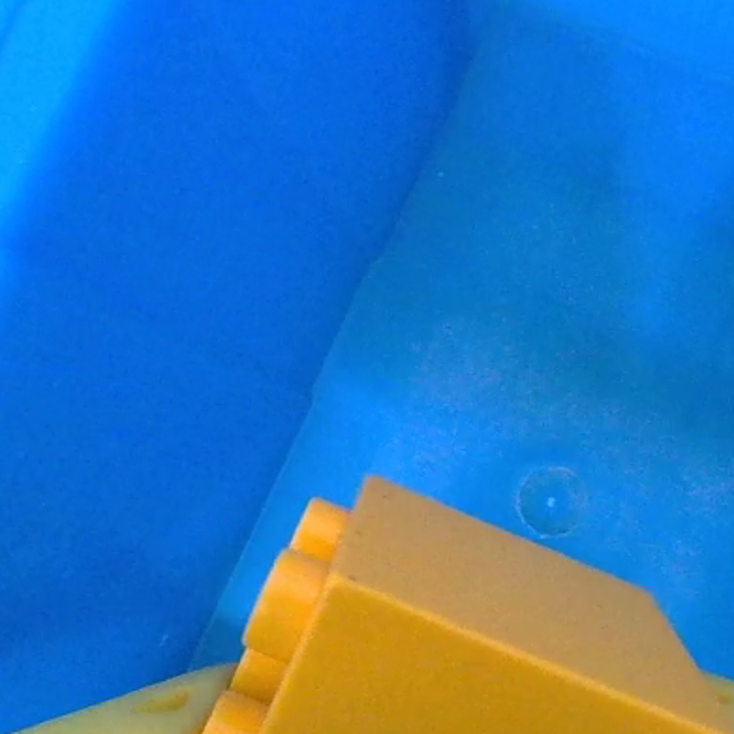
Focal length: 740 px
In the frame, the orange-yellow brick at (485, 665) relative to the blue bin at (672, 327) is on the left.
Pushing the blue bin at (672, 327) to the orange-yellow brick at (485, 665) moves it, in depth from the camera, closer
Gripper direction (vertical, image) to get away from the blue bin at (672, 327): down.
